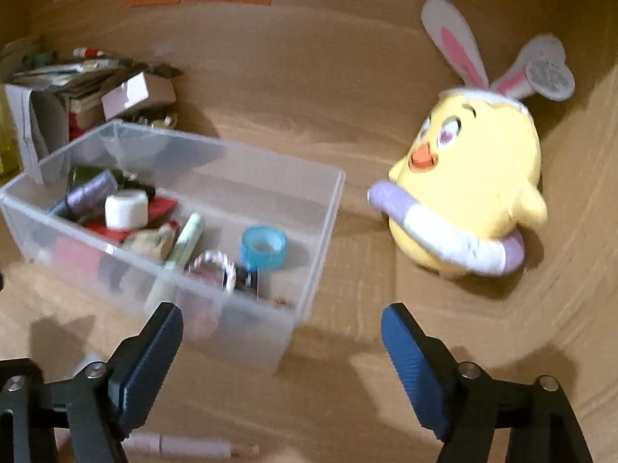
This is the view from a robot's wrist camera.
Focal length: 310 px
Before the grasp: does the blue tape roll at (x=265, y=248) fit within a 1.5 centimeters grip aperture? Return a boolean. false
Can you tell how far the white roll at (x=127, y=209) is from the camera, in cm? ~22.9 centimeters
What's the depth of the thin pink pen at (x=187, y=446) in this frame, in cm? ~13.4 centimeters
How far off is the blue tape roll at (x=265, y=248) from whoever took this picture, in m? ~0.262 meters
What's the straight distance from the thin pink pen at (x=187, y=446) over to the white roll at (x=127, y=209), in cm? ~18.2 centimeters
